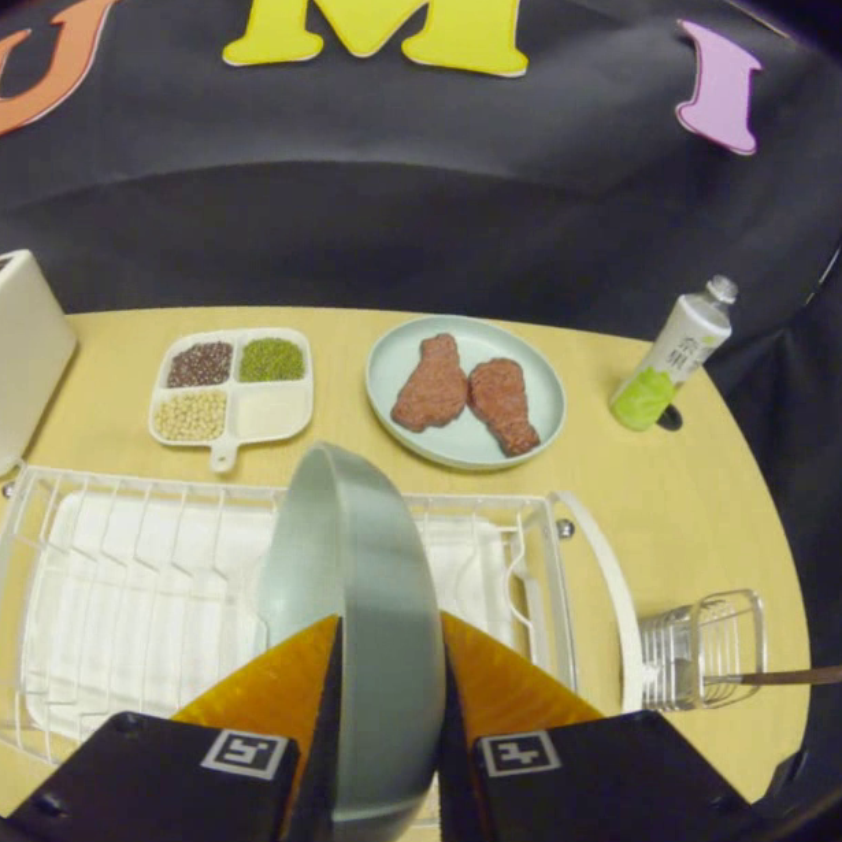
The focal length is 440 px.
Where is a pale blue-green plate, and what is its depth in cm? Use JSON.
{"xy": [462, 447], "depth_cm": 41.2}
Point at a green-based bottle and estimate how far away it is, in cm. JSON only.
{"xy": [698, 327], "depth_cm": 31.8}
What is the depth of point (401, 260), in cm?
56.8
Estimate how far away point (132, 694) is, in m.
0.232
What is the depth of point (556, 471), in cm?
40.5
